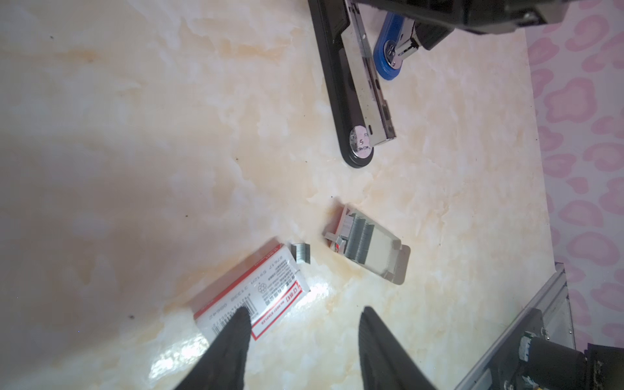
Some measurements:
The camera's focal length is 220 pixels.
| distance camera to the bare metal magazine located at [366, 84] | 7.1 inches |
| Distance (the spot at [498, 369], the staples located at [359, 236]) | 12.4 inches |
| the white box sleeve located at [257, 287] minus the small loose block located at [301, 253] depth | -1.2 inches |
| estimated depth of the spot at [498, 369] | 12.1 inches |
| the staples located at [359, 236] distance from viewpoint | 7.8 inches |
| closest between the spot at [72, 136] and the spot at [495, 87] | the spot at [72, 136] |
